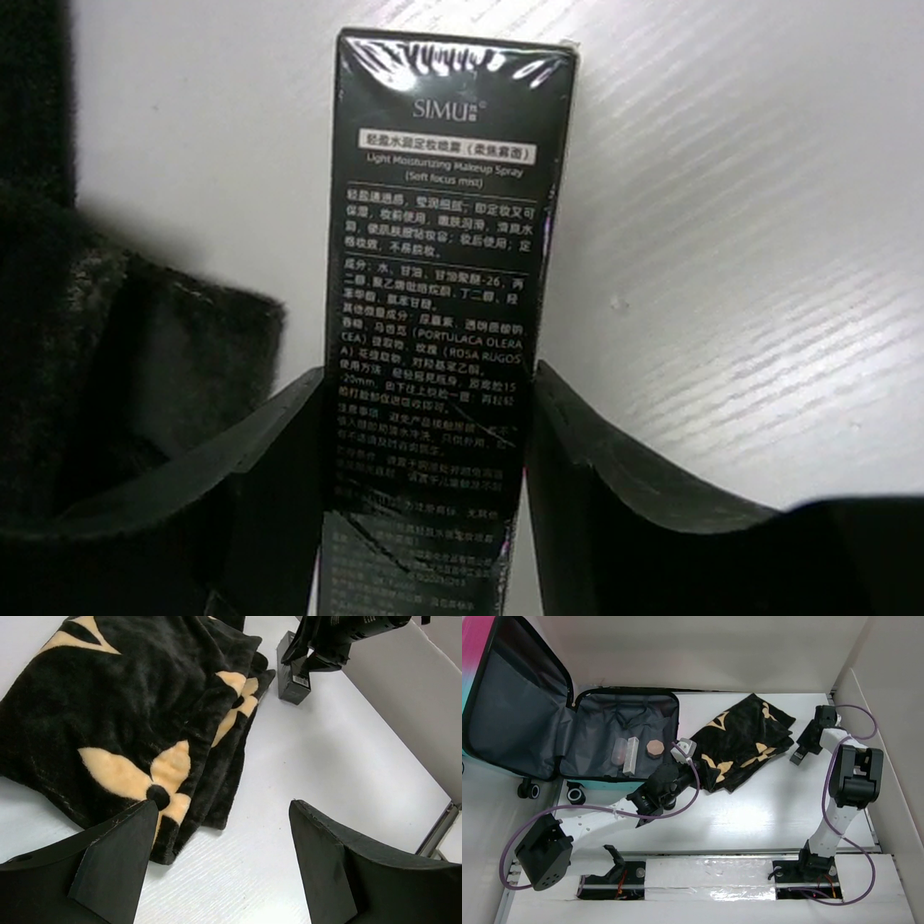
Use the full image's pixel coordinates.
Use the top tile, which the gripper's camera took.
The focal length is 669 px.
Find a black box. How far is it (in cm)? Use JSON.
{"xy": [448, 184], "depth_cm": 11.8}
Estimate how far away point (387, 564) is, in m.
0.14
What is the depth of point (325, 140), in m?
0.16
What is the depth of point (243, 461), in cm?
9.0
